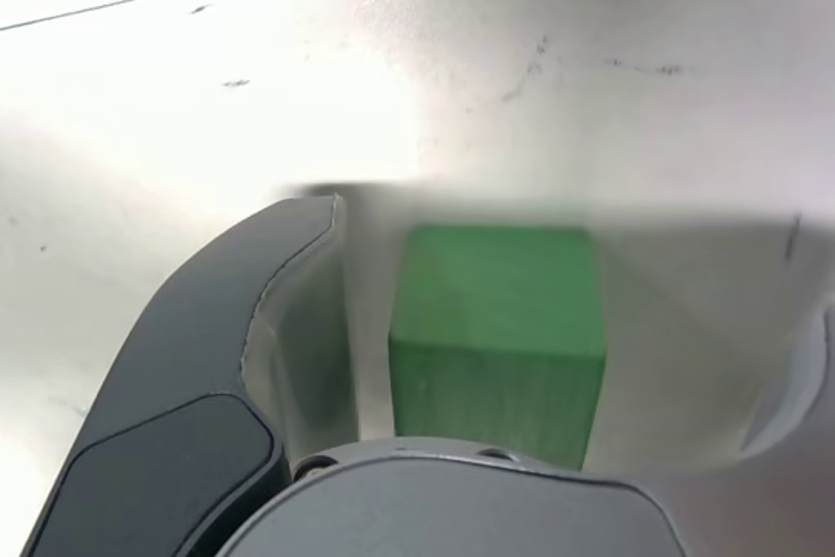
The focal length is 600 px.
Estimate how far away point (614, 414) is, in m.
0.167
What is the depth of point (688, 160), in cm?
12.0
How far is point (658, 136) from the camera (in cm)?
11.8
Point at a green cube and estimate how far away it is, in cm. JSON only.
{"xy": [499, 334], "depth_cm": 11.2}
